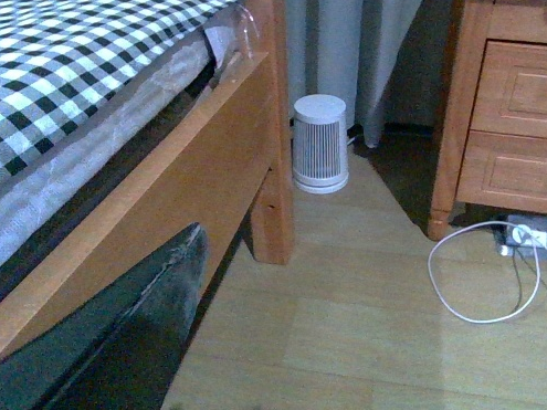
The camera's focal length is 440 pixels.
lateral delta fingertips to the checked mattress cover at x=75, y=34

192 mm to the left

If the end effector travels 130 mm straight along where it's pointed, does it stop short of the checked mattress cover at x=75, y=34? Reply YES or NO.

YES

